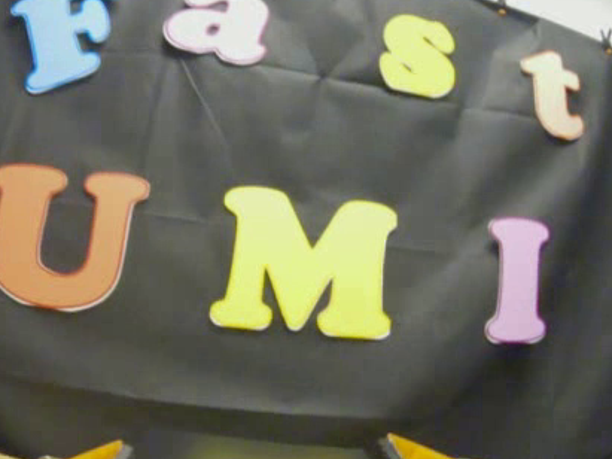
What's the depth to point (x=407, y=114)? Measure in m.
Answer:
Somewhere near 1.055 m.
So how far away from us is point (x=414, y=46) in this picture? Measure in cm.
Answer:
The camera is 110.6 cm from point (x=414, y=46).
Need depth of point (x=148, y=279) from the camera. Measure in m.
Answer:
Close to 0.837 m.
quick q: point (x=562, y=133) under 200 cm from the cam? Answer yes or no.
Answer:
yes
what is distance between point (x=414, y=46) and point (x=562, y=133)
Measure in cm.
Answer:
Roughly 44.5 cm in a straight line.
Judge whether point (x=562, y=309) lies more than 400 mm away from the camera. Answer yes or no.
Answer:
yes
